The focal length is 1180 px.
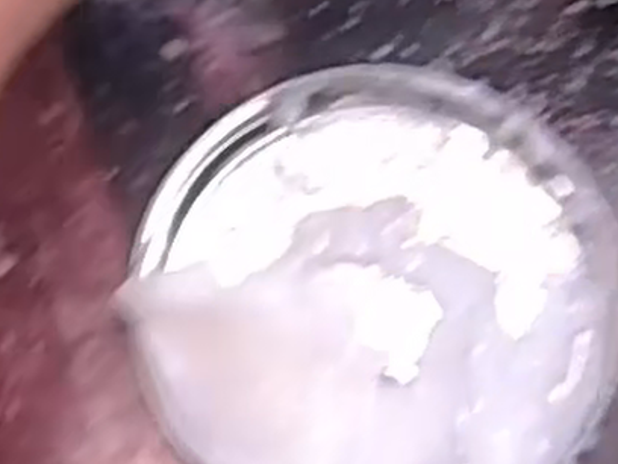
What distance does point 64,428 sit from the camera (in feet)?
1.041

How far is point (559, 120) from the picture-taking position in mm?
348

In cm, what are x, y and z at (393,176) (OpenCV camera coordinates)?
(2.4, -1.6, 34.2)

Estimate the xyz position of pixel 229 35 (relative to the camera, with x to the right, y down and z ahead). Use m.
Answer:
(-0.024, -0.059, 0.355)

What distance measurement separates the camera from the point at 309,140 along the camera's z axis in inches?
13.48

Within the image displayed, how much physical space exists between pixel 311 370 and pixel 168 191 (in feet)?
0.219

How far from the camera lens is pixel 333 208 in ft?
1.105

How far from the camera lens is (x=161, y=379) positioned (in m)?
0.307

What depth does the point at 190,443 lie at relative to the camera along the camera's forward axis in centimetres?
30.4

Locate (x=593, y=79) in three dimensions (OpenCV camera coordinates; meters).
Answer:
(0.083, -0.045, 0.353)

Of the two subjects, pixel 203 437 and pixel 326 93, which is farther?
pixel 326 93

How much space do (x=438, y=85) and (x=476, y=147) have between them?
21 mm

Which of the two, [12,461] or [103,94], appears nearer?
[12,461]

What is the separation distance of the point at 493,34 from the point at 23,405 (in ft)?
0.571

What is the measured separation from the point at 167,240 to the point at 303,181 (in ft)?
0.142

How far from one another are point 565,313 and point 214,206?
10.1 cm

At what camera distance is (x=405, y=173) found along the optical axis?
342 mm

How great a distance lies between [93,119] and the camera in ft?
1.131

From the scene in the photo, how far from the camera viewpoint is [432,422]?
0.310 metres

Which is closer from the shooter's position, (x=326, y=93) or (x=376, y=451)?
(x=376, y=451)

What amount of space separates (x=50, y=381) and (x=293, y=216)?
0.269 ft
